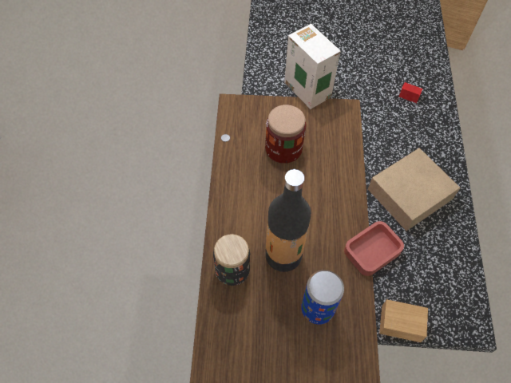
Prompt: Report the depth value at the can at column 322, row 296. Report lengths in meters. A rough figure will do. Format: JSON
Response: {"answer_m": 0.9}

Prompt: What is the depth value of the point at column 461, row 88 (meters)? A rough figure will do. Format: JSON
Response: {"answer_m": 2.6}

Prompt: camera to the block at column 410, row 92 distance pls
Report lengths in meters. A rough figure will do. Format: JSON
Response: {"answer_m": 1.3}

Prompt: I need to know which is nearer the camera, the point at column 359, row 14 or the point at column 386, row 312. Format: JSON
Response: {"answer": "point at column 386, row 312"}

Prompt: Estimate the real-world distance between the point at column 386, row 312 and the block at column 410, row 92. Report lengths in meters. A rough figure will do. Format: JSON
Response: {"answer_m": 0.6}

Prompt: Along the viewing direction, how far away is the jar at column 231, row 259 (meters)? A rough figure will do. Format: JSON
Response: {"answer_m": 1.0}

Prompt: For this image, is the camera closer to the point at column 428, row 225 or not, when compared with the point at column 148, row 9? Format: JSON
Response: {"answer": true}

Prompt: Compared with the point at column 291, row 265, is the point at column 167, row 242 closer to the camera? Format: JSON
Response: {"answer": false}

